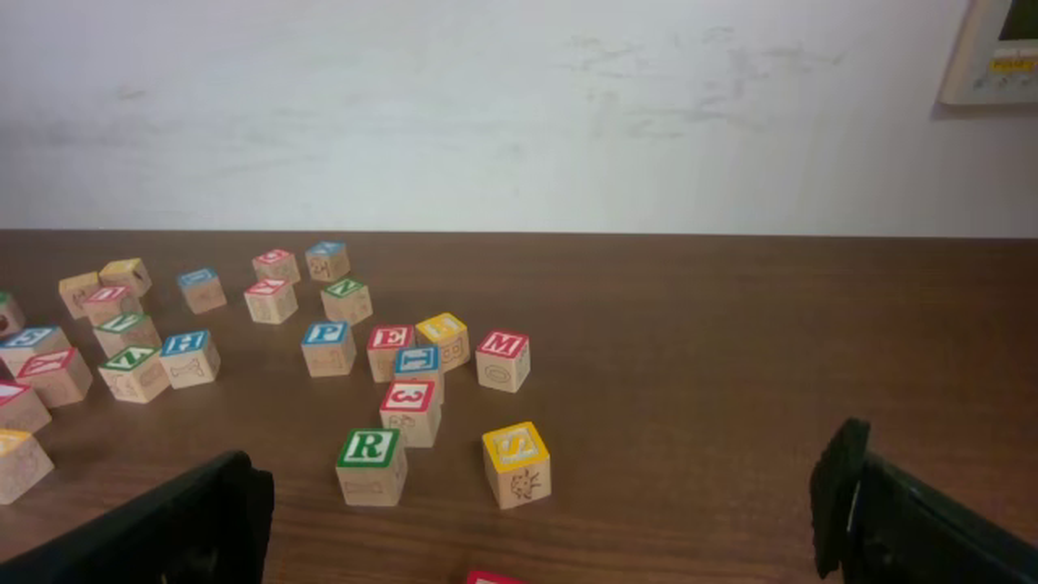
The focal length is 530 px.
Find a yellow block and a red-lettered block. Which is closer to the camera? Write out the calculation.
Yellow block: pixel (516, 448), depth ≈ 29.2 cm
Red-lettered block: pixel (55, 372), depth ≈ 38.0 cm
Compare the depths: 29.2 < 38.0
Answer: yellow block
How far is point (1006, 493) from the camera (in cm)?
28.8
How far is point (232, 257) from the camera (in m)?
0.61
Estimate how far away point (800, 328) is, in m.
0.43
